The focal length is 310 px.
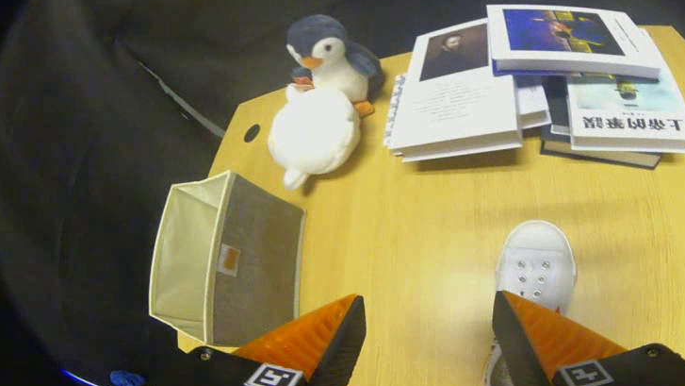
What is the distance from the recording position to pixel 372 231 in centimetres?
44.8

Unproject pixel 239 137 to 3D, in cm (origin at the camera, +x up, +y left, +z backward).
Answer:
(17.3, 30.2, -84.4)

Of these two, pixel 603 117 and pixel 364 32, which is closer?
pixel 603 117

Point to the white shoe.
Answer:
(536, 267)

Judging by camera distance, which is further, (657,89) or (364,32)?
(364,32)

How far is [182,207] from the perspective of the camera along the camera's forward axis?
50.7cm

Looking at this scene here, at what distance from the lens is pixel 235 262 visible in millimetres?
378

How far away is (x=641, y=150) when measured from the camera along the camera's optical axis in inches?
8.85

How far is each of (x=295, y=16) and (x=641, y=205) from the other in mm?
777

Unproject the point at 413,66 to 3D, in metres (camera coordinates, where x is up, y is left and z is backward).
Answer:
(0.229, -0.102, -0.442)

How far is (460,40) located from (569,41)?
181mm

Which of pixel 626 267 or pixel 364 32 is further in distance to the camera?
pixel 364 32

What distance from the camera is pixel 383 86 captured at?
582 millimetres

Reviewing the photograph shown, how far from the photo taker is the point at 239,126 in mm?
879

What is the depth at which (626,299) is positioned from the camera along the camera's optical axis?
209mm

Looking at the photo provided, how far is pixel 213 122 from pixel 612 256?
4.372 ft

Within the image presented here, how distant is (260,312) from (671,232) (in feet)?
1.75

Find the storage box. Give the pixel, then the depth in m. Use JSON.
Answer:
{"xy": [224, 261], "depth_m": 0.363}

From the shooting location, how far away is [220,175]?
1.343 ft
